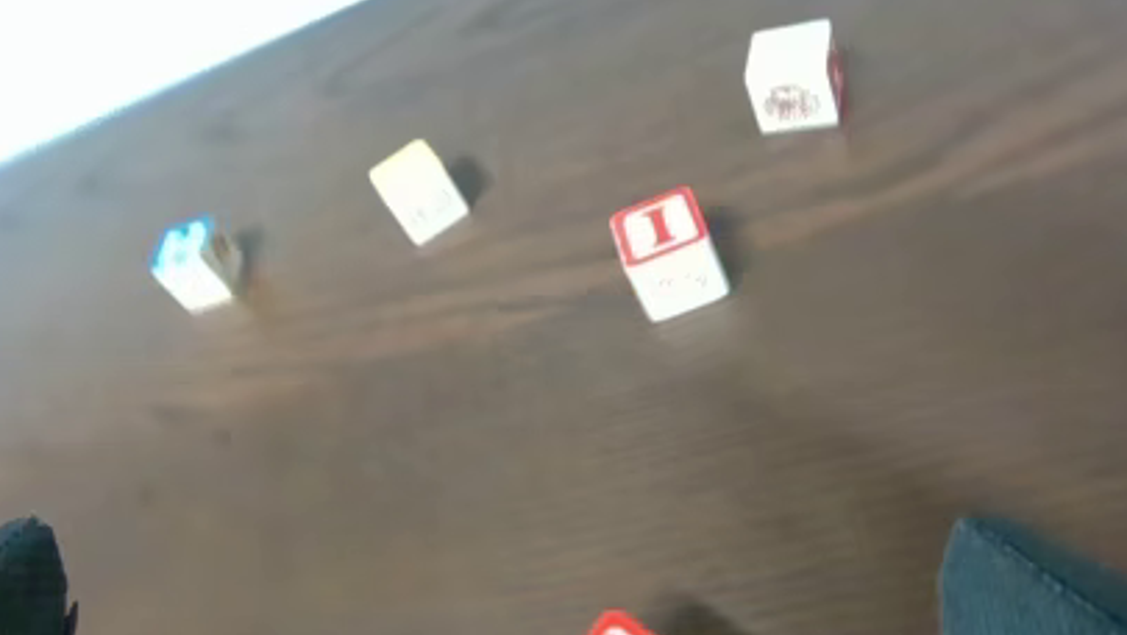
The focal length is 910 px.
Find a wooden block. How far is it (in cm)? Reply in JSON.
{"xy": [791, 62], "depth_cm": 34.2}
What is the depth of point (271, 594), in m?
0.317
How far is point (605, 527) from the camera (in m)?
0.278
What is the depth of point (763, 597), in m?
0.243
